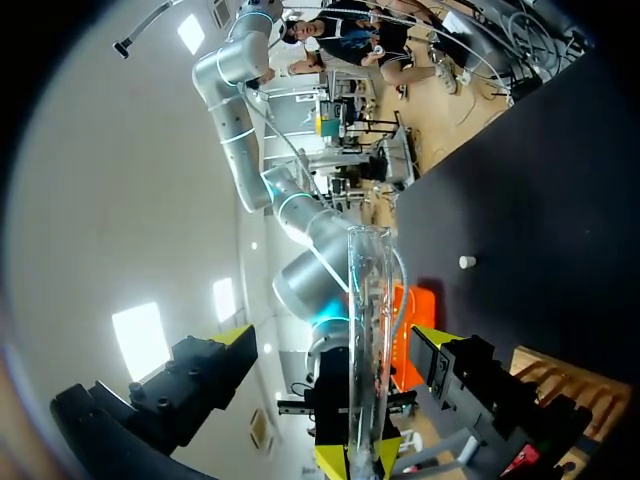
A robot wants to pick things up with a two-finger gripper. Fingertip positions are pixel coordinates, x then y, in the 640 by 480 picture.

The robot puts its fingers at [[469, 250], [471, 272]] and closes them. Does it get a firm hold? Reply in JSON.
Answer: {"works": true}

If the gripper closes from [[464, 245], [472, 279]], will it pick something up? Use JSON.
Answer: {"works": true}

